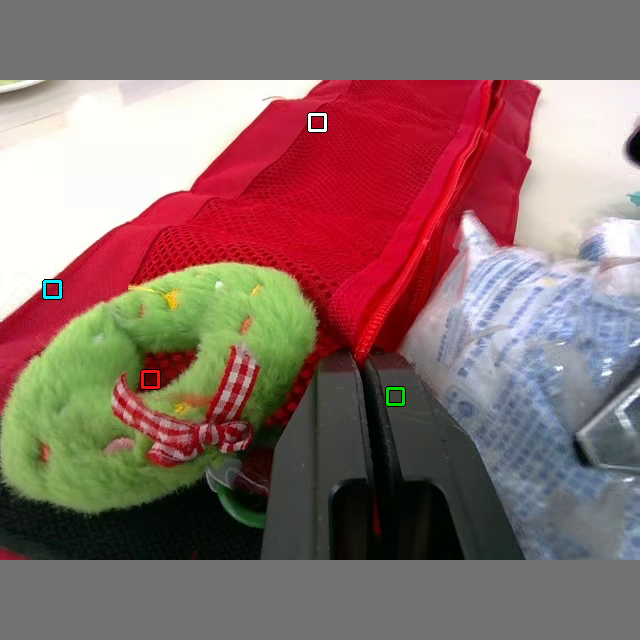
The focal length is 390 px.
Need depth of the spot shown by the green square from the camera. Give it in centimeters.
approx. 7.0 cm
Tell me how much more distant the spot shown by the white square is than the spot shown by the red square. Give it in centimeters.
approx. 12.8 cm
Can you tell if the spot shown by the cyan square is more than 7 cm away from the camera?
yes
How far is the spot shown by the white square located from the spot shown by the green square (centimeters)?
approx. 20.4 cm
